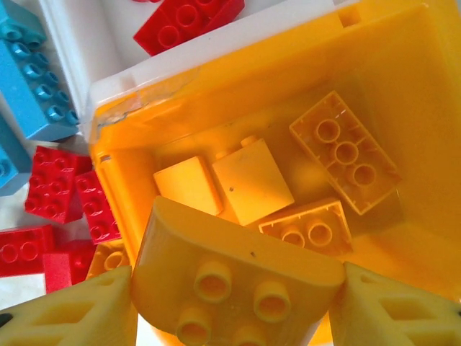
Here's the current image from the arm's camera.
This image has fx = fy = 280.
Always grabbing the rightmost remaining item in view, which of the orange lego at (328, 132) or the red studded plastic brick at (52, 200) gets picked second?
the red studded plastic brick
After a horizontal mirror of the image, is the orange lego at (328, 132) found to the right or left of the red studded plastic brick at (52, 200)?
left
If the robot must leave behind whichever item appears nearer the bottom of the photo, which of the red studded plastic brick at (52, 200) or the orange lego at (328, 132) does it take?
the orange lego
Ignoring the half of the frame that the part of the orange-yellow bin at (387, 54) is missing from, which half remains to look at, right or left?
right
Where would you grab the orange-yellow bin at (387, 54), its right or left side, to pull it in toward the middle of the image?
left
